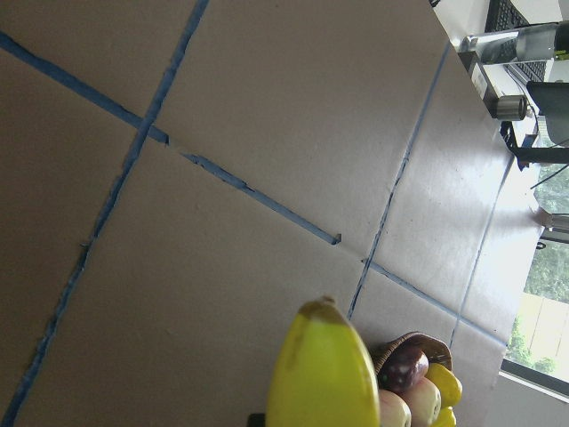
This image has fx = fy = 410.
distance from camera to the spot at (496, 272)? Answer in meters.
I'd estimate 1.03 m.

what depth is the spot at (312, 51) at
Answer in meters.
Approximately 0.48 m.

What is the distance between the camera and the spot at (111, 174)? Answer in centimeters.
Somewhere near 35 cm.

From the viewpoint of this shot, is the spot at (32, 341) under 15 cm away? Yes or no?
no

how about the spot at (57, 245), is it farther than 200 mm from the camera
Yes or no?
yes

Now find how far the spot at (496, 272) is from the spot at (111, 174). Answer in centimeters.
Around 97 cm, point to point.

